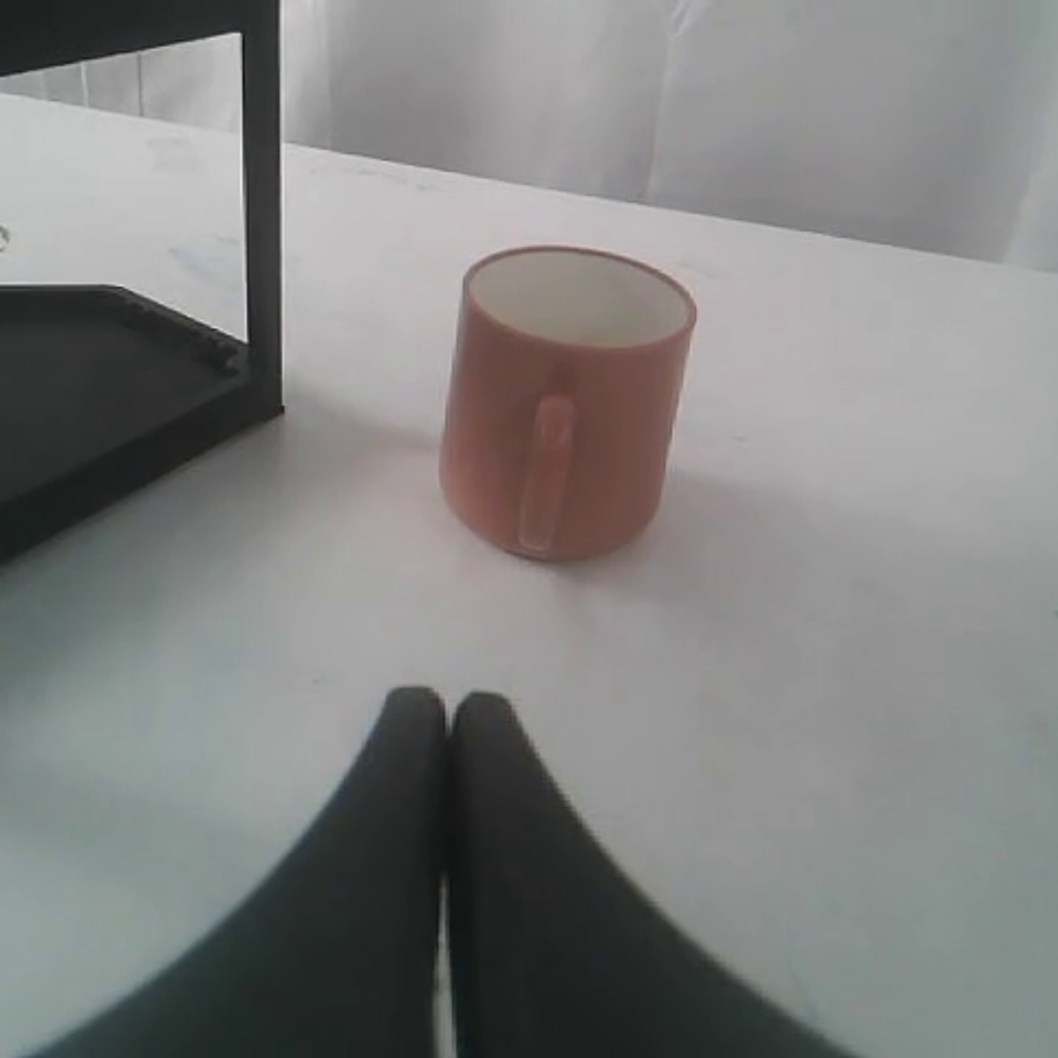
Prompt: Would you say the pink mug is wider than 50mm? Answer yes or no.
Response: yes

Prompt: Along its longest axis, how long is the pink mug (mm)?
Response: 117mm

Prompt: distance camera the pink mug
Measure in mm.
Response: 358mm

